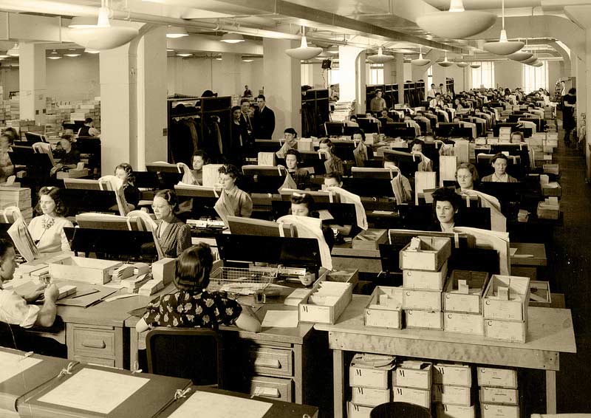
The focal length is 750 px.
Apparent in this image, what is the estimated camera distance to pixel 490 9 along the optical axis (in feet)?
39.5

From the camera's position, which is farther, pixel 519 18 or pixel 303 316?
pixel 519 18

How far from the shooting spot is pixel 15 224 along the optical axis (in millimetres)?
5258

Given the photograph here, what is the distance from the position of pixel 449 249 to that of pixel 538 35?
14.2m

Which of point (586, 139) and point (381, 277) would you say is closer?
point (381, 277)

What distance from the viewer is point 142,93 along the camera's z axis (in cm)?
1073

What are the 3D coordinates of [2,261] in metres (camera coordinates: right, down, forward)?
(-1.54, 0.27, 3.97)

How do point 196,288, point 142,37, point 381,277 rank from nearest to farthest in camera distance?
point 196,288
point 381,277
point 142,37

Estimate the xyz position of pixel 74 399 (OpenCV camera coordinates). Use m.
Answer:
(-0.68, 0.59, 2.31)

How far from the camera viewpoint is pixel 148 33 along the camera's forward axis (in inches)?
422

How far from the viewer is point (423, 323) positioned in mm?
3752

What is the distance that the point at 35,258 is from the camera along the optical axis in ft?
17.8

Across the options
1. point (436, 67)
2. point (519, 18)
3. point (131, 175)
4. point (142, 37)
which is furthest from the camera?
point (436, 67)

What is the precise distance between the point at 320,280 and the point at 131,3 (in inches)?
223

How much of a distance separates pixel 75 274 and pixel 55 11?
13.3ft

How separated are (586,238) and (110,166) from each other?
256 inches

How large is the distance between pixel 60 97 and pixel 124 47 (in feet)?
44.7

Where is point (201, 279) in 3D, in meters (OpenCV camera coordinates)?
(-0.46, 0.35, 3.71)

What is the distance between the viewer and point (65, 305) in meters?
4.21

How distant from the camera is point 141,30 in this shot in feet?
33.4

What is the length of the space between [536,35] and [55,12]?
12.1 metres

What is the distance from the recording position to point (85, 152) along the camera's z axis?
39.5 ft

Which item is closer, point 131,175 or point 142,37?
point 131,175
